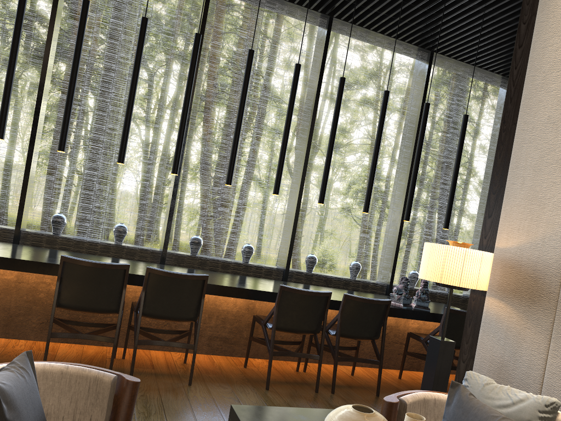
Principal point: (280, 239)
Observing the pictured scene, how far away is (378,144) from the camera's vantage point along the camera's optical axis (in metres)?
4.94

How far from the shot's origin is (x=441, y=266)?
261 centimetres

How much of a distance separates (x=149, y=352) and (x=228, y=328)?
74 centimetres

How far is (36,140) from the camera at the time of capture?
5.07 m

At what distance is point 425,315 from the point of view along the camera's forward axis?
4.85 metres

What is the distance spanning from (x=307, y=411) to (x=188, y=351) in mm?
2287

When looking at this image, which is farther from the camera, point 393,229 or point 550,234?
point 393,229

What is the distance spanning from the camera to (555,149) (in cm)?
256

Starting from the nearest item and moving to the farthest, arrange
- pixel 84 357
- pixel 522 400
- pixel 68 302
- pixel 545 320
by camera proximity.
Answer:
pixel 522 400 → pixel 545 320 → pixel 68 302 → pixel 84 357

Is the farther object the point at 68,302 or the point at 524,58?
the point at 68,302

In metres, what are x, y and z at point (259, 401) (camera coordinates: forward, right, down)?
(3.52, -0.15, 1.18)

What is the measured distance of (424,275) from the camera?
8.84ft

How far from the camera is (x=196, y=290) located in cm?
366

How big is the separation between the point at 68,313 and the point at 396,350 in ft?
10.7

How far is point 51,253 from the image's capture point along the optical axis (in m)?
4.30

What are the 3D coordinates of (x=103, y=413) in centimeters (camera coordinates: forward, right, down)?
(190, -69, 68)

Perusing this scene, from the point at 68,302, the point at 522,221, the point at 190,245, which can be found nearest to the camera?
the point at 522,221

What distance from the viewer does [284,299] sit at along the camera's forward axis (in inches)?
153

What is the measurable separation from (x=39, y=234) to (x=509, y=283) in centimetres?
453

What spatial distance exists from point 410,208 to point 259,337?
2128 millimetres

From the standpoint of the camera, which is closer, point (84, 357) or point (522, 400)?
point (522, 400)

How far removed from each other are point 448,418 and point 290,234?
4037mm

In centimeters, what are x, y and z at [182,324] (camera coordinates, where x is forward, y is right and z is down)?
(440, -89, 77)
